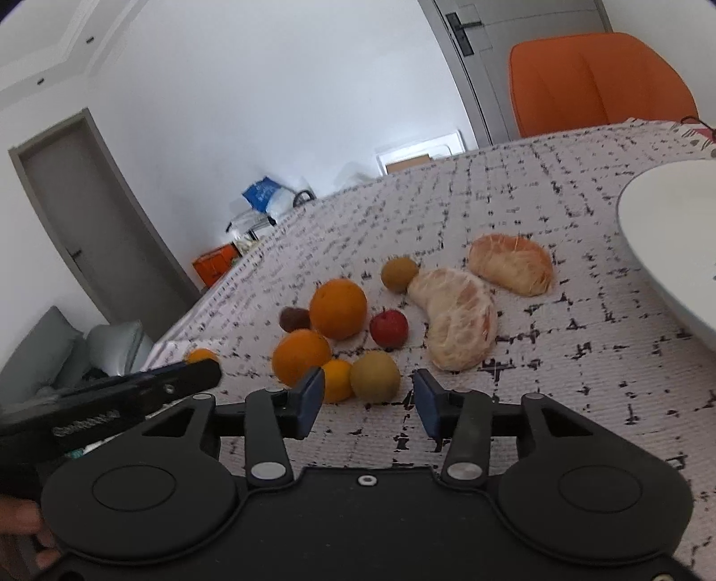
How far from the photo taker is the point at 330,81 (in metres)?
1.48

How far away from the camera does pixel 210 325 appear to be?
0.34 m

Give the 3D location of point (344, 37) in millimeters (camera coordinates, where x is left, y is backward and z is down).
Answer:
(118, -1299, -1285)

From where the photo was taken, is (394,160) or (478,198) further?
(394,160)

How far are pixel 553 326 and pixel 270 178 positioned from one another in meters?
2.08

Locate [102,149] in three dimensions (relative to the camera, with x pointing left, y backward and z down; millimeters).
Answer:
(2162, -1879, -1186)

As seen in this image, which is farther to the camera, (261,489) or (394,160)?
(394,160)

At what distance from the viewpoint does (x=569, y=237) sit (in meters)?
0.21

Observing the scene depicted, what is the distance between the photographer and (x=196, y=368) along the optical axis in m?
0.17

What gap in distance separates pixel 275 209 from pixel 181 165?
37.01 inches

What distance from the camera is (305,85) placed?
59.71 inches

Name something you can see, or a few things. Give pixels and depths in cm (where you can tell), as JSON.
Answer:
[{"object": "white plate", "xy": [662, 250]}, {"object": "yellow-brown fruit", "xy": [375, 376], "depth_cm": 16.5}]

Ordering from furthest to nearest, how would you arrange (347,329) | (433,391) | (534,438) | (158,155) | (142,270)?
(142,270)
(158,155)
(347,329)
(433,391)
(534,438)

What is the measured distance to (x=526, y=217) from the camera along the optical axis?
24.9 cm

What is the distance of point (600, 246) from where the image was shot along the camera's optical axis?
0.19 meters

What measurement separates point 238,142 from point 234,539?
220.0 centimetres

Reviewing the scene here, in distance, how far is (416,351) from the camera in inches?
7.64

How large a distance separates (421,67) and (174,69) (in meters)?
1.58
